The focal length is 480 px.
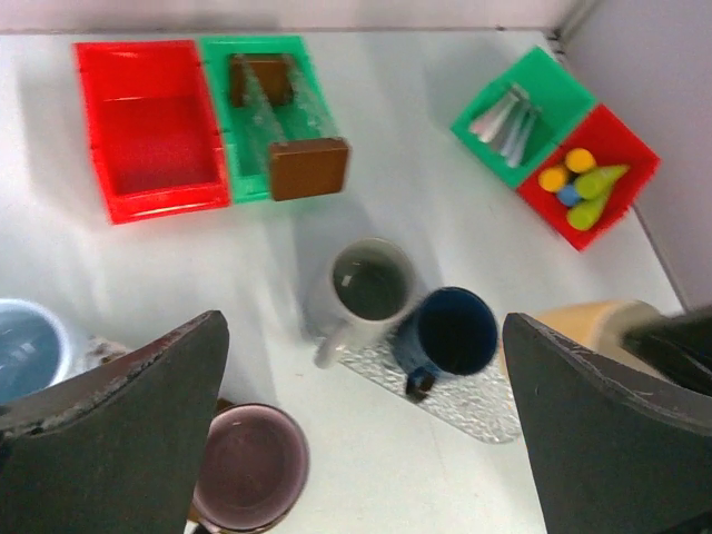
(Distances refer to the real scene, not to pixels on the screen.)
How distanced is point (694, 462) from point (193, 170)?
21.82 inches

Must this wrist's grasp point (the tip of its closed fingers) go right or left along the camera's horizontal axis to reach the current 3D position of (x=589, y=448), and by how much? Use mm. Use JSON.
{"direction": "right", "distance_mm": 43}

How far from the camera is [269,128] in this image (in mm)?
474

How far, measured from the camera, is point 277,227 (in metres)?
0.554

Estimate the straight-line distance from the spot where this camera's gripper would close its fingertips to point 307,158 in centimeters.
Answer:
33.3

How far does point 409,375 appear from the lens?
49.7cm

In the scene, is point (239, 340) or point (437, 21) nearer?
point (239, 340)

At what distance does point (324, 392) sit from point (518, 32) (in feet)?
2.243

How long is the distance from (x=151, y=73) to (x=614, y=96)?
716mm

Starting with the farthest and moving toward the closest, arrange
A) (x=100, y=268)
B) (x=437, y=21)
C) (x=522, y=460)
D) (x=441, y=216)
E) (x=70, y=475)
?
(x=437, y=21)
(x=441, y=216)
(x=522, y=460)
(x=100, y=268)
(x=70, y=475)

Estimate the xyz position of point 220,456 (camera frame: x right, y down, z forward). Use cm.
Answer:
(-10.5, 14.8, 37.5)

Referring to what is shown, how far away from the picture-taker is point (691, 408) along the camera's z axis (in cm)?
7.3

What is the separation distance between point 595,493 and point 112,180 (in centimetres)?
51.0

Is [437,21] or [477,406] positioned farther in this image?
[437,21]

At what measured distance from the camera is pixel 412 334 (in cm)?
46.3

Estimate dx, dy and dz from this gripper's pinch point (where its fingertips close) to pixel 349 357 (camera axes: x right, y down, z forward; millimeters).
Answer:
(-9, 78, 367)

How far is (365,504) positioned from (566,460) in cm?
41.4

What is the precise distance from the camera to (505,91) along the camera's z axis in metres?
0.690

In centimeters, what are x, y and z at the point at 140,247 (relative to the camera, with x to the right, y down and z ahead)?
(-22.5, -2.0, 50.6)

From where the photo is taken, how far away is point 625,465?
7.8 centimetres

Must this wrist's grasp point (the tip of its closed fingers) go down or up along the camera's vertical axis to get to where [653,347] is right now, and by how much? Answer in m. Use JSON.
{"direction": "down", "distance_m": 0.034}

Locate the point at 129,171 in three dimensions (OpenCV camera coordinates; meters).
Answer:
(-0.247, -0.104, 0.528)

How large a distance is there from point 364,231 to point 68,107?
0.363 meters

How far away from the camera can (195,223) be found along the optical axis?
1.743 feet

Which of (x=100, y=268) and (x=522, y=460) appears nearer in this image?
(x=100, y=268)

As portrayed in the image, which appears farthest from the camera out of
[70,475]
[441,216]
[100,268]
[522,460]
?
[441,216]

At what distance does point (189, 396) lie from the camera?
120 mm
